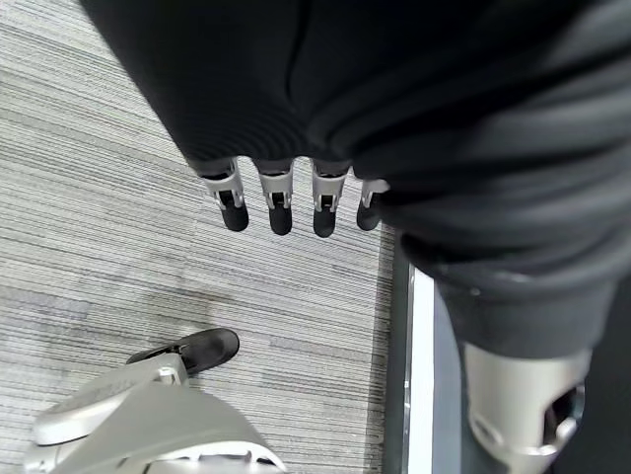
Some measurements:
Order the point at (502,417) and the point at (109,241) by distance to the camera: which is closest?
That's the point at (502,417).
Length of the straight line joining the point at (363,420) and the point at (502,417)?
approx 651 mm
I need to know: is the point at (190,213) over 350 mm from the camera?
Yes.
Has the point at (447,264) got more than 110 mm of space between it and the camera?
No.
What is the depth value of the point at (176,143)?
Approximately 94 mm.
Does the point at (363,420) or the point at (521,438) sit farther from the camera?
The point at (363,420) is deeper.
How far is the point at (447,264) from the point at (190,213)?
roughly 601 mm
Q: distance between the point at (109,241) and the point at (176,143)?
Just about 550 mm.
